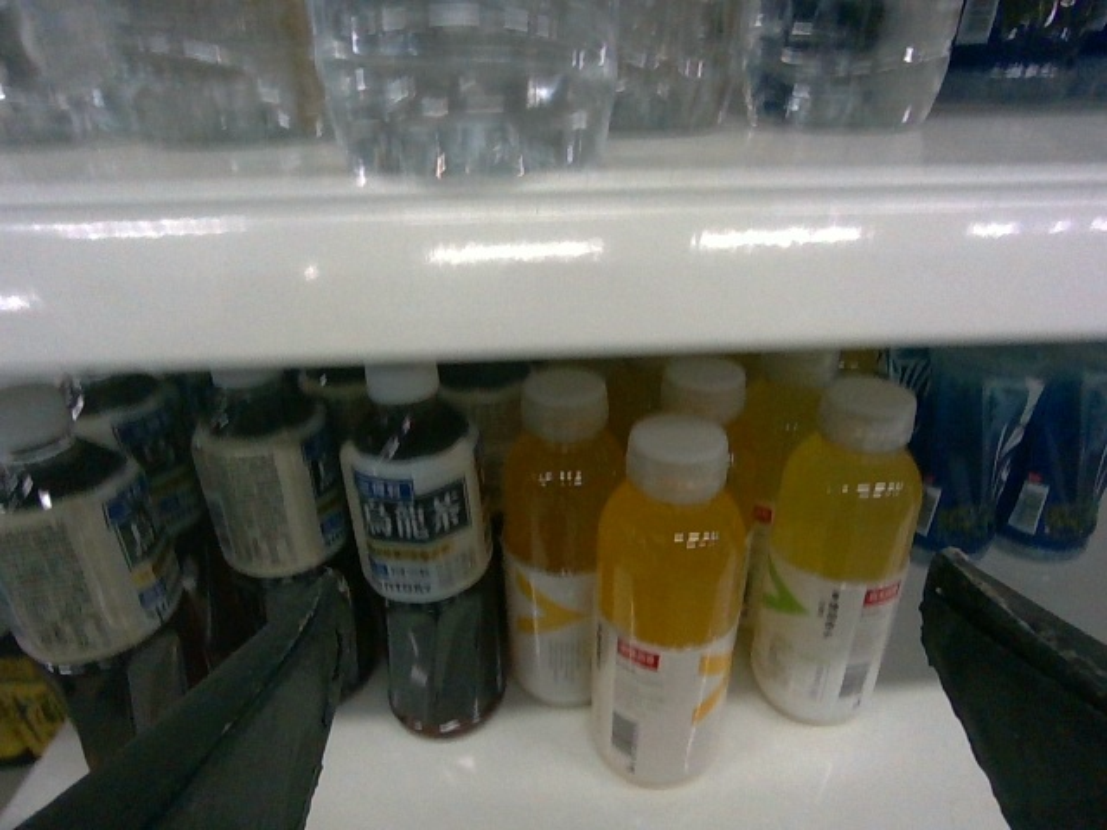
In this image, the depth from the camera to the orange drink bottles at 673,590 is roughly 29 centimetres.
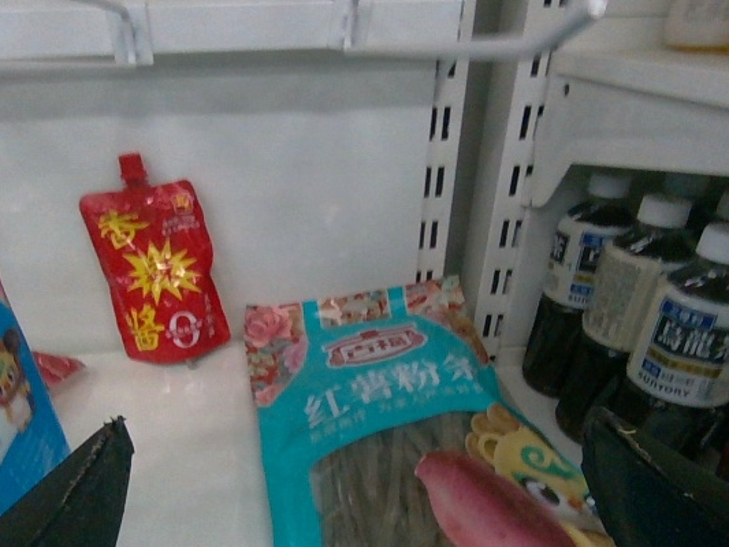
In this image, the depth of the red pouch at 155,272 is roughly 45 centimetres.
